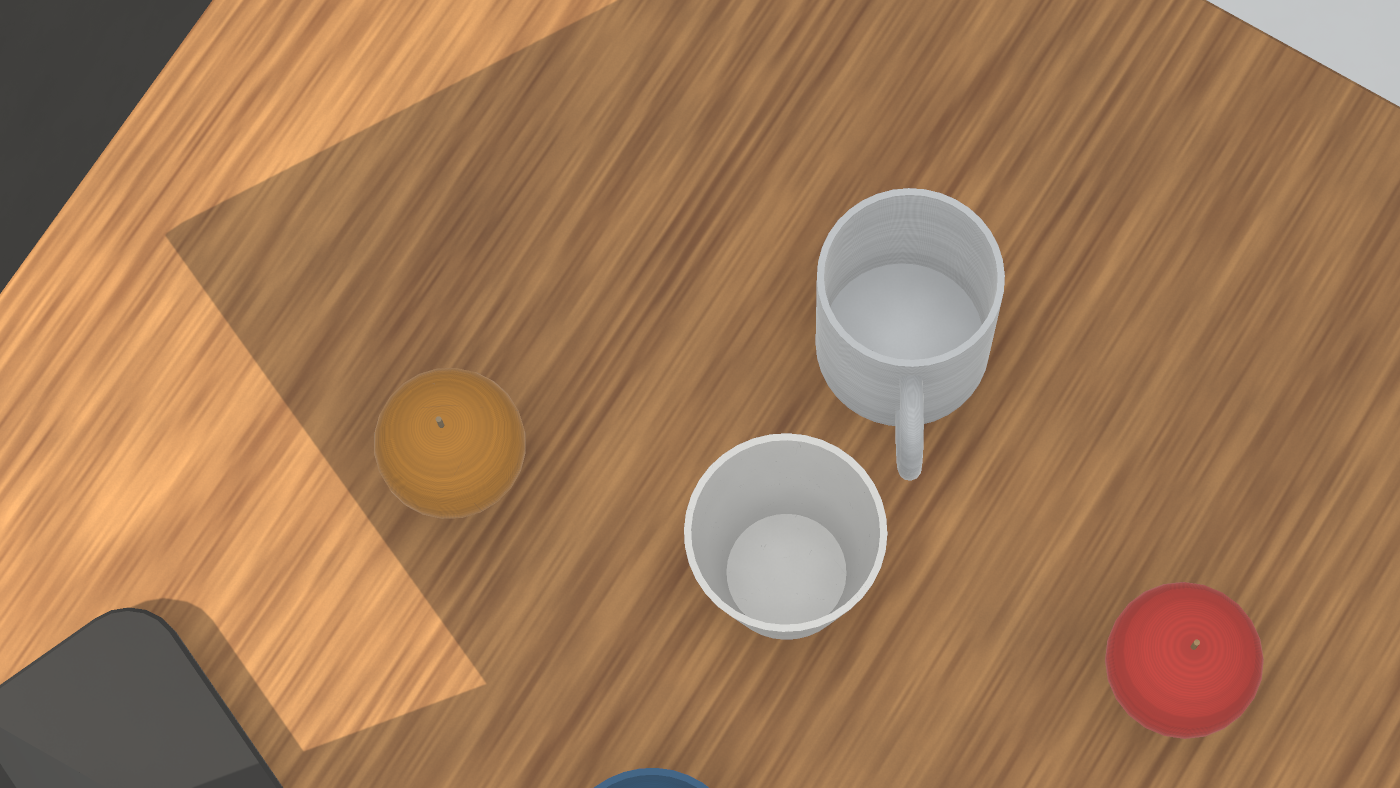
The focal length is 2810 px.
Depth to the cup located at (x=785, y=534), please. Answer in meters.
1.25
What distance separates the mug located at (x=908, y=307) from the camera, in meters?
1.28
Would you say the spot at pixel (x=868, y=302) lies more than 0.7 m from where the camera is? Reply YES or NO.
YES.
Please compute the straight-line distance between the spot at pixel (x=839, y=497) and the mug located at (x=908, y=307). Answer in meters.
0.11
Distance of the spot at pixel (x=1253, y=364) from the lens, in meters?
1.27
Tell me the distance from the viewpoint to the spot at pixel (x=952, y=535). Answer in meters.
1.25
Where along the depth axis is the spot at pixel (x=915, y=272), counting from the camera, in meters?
1.28
